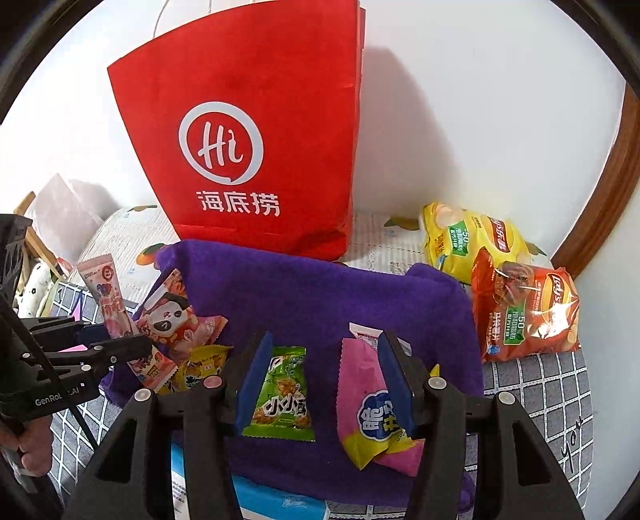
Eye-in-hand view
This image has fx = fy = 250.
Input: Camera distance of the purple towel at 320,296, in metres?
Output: 0.248
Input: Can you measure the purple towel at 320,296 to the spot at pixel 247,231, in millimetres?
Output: 105
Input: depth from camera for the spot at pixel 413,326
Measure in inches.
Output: 8.8
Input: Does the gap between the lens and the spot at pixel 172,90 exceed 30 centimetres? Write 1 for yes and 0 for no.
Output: 0
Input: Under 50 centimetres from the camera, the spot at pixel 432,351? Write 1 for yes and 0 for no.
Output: 1
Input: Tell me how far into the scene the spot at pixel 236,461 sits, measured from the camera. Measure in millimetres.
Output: 145
